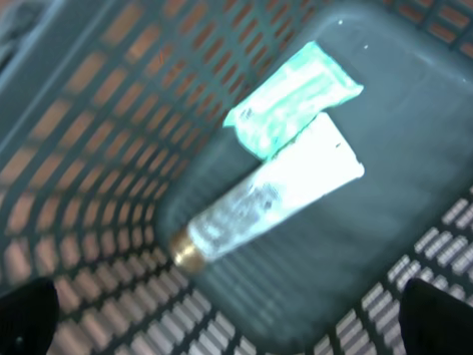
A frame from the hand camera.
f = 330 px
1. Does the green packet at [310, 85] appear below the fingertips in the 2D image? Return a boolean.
False.
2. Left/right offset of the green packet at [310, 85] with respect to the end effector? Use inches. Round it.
Right by 4 inches.
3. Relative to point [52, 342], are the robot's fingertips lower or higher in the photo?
Higher.
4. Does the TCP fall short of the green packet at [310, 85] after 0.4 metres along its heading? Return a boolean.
False
